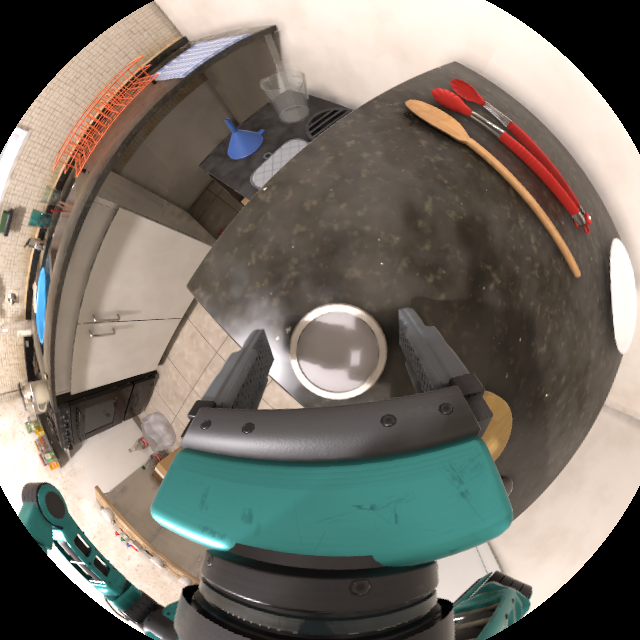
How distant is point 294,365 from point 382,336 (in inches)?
2.98

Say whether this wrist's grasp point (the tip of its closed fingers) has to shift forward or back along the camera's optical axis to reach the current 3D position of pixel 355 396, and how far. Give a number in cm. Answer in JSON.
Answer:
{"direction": "forward", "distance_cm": 2.3}

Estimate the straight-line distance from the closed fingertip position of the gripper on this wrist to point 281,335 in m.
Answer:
0.05

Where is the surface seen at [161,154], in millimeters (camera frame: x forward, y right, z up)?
(702, -856, 894)

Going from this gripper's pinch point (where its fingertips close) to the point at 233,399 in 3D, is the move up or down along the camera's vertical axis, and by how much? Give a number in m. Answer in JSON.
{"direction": "down", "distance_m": 0.026}

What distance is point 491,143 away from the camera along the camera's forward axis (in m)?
0.14

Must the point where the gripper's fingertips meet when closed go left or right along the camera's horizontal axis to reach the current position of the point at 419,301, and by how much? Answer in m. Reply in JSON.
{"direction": "right", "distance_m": 0.073}

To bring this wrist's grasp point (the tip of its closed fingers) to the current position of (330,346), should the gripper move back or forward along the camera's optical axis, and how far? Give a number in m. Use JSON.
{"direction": "forward", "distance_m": 0.022}

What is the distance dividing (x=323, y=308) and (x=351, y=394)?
2.94 inches

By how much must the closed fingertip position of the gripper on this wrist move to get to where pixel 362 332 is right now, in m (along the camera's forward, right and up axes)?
(0.018, 0.025, 0.002)

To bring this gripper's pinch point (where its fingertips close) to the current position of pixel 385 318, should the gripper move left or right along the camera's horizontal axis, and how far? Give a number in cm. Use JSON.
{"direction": "right", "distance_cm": 4.4}

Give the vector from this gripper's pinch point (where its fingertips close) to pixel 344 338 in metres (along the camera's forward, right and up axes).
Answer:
(0.020, 0.011, -0.003)

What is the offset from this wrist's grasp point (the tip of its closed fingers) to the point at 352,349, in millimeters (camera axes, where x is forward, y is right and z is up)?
(20, 17, -12)

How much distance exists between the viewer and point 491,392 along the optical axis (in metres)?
0.15

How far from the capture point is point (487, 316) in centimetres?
15.7

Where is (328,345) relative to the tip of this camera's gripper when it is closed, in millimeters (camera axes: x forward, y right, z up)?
(22, -2, -9)

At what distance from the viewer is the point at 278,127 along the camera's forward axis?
1.499 ft

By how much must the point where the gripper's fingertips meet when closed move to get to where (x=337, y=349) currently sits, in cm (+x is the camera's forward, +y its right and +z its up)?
(2.1, 0.5, -1.2)

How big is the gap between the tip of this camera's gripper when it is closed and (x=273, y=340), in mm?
59
